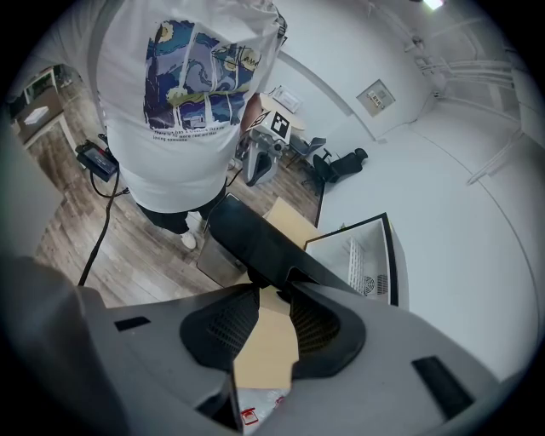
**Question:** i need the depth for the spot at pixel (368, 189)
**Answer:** 1.553 m

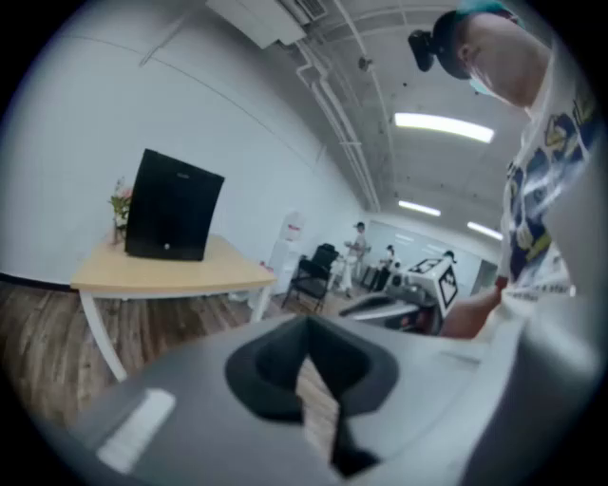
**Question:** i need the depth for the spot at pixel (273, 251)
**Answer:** 2.125 m

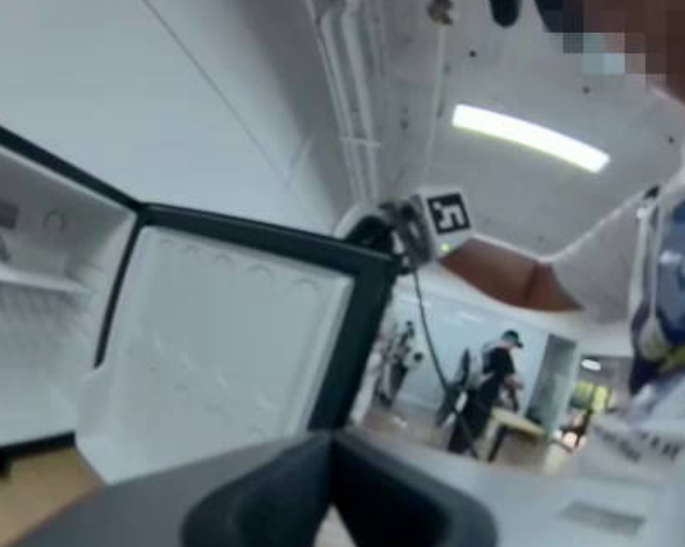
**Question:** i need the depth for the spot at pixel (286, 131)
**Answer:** 1.982 m

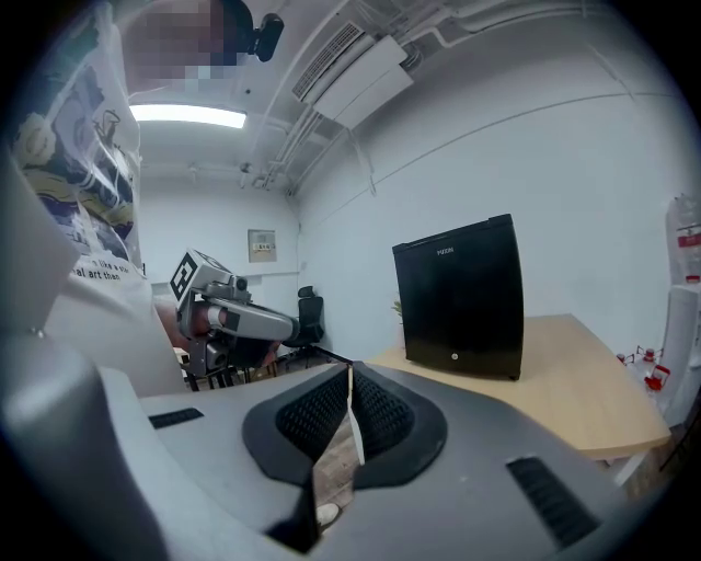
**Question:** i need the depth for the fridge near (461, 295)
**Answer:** 0.452 m

